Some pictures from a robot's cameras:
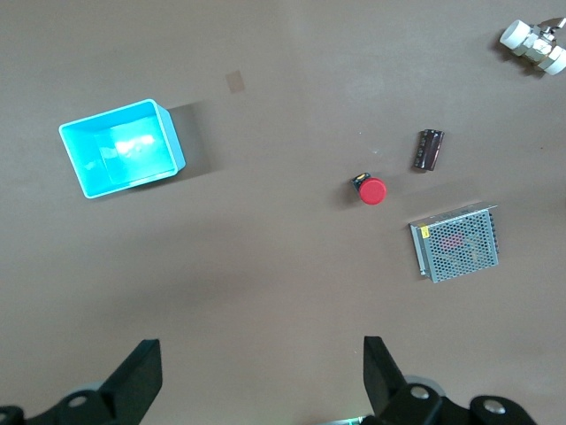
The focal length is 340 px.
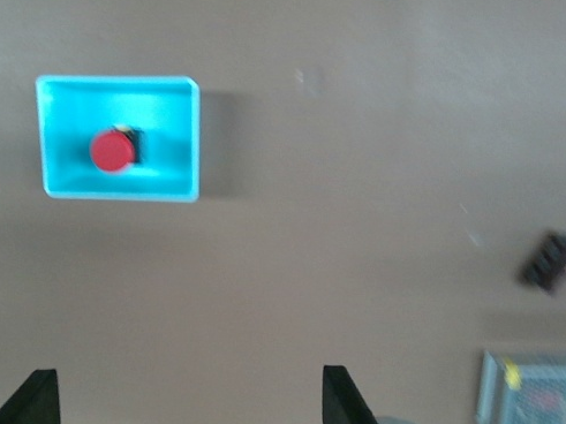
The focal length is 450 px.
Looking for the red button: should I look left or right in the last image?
left
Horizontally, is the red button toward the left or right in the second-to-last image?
right
